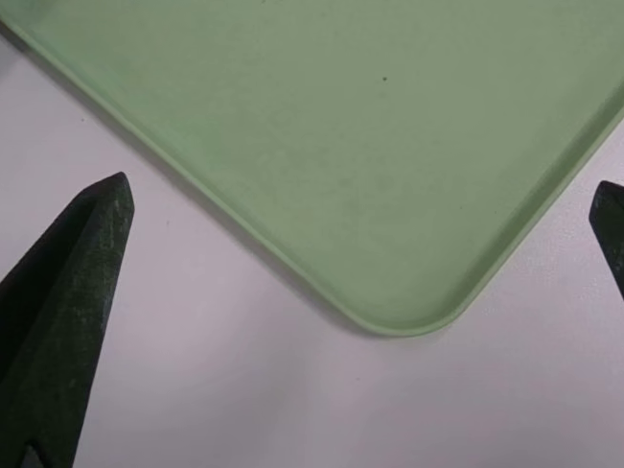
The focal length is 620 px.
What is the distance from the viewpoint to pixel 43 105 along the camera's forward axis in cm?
28.4

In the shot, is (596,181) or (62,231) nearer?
(62,231)

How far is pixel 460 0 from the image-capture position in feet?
0.88

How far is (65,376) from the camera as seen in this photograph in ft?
0.29

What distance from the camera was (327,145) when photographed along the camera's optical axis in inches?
10.58

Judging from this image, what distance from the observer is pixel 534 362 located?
256mm

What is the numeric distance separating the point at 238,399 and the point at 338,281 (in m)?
0.07

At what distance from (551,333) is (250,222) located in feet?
0.44

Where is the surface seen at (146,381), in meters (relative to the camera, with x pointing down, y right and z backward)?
(0.064, -0.072, -0.269)

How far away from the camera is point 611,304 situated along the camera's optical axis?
0.840 ft

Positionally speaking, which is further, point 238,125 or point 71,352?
point 238,125

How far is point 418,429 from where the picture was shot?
0.26m

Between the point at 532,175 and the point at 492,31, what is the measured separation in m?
0.07

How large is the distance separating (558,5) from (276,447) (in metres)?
0.23

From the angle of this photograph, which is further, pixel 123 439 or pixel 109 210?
pixel 123 439

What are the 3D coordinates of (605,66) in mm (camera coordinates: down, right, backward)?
(-72, 126, -262)

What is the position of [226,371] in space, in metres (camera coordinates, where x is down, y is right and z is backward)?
(0.059, -0.037, -0.267)

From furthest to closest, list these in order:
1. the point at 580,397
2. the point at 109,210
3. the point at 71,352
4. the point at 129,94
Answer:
the point at 129,94 > the point at 580,397 > the point at 109,210 > the point at 71,352

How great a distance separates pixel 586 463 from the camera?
0.826 feet

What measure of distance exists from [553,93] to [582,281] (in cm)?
8.1

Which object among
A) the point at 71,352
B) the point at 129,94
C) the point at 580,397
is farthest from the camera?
the point at 129,94

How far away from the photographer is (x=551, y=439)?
25.4 cm

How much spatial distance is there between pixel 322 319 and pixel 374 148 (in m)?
0.08
